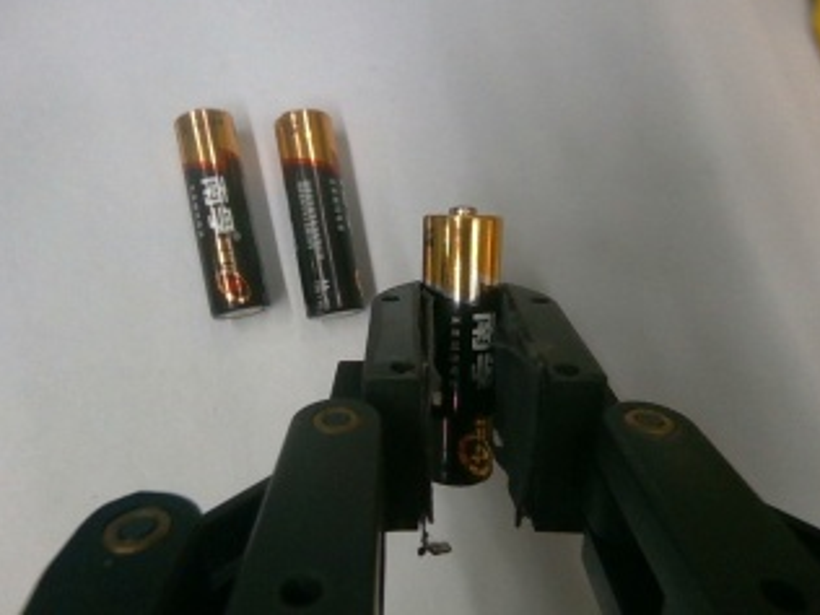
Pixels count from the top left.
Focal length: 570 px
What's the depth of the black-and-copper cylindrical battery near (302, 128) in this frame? 135 millimetres
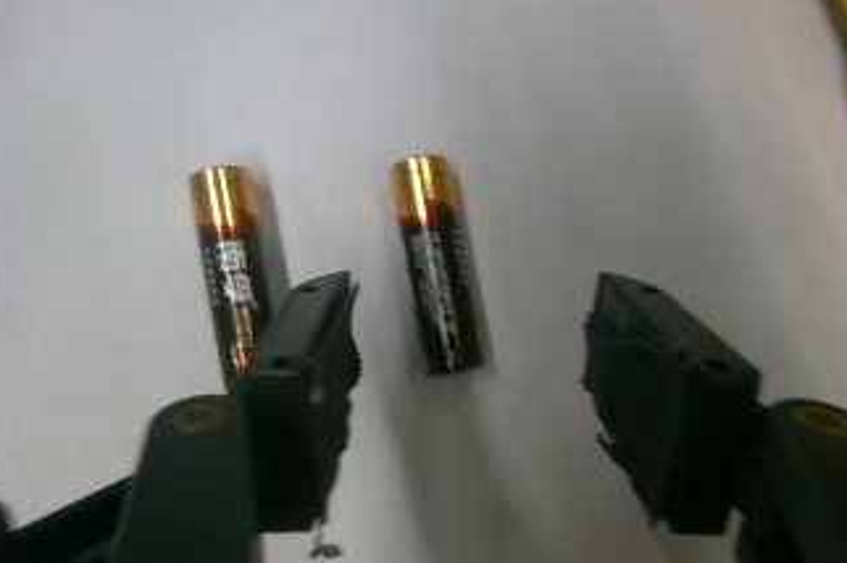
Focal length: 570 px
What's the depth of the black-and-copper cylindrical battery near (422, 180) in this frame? 132 millimetres
